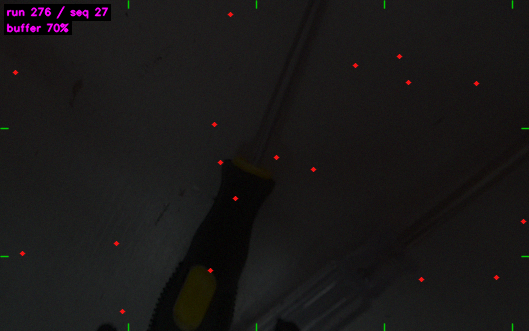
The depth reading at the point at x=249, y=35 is 0.135 m.
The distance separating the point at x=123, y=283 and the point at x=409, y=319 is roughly 0.103 m.
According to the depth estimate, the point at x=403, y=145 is 0.138 m from the camera.
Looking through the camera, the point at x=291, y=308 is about 0.149 m away.
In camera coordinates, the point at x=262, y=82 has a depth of 0.137 m.
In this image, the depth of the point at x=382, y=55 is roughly 0.134 m.
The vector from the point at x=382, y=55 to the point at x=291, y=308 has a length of 0.087 m.
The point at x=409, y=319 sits 0.147 m from the camera.
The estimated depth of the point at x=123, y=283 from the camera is 0.154 m.
